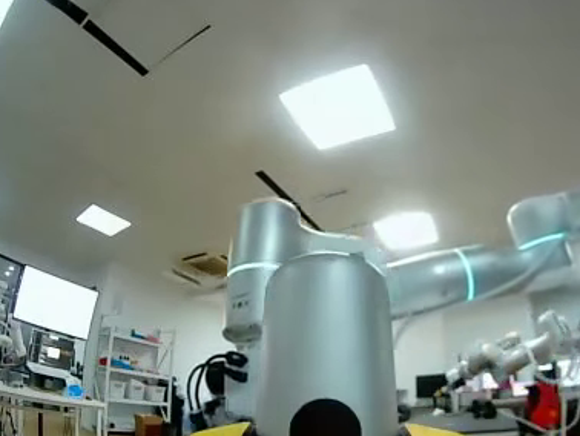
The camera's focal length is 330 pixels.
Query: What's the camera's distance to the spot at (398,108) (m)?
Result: approx. 2.03 m
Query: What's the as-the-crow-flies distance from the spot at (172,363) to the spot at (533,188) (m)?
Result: approx. 5.34 m
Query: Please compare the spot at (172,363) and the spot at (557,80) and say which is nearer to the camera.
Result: the spot at (557,80)
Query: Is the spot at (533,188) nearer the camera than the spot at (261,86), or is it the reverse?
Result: the spot at (261,86)
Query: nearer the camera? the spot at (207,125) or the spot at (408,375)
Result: the spot at (207,125)
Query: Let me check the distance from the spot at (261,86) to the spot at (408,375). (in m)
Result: approx. 4.26 m
